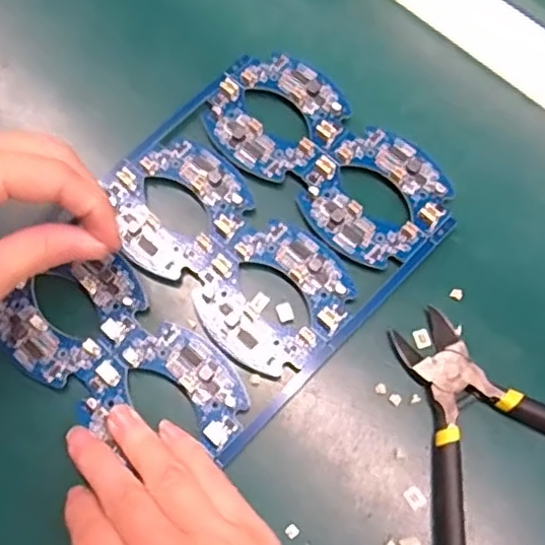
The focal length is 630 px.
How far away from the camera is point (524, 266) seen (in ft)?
0.986

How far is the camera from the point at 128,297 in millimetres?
286

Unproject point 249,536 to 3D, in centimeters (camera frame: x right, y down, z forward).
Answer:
(-0.8, 9.3, 21.9)

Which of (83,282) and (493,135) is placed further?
(493,135)

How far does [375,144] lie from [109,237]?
0.464 ft

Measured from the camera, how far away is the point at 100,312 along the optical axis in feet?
0.930

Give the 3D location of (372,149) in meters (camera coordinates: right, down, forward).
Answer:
(0.049, -0.060, 0.316)

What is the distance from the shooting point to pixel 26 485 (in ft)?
0.863

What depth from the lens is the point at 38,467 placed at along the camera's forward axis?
264 millimetres

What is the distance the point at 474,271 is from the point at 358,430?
3.65 inches

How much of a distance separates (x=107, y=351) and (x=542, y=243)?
0.208 m

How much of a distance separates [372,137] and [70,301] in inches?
6.53

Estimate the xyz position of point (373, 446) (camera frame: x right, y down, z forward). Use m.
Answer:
(0.044, 0.075, 0.270)

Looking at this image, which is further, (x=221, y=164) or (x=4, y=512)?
(x=221, y=164)

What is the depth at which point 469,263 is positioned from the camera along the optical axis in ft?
0.984

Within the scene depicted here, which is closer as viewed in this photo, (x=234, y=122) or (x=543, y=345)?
(x=543, y=345)

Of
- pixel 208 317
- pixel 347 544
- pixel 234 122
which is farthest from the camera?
pixel 234 122

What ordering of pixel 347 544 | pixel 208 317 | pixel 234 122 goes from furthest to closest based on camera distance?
1. pixel 234 122
2. pixel 208 317
3. pixel 347 544

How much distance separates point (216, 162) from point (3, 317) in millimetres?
124

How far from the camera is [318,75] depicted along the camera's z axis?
332mm

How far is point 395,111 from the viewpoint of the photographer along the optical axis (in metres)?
0.330

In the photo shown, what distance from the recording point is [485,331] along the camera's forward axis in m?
0.286

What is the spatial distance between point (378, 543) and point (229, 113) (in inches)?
8.33
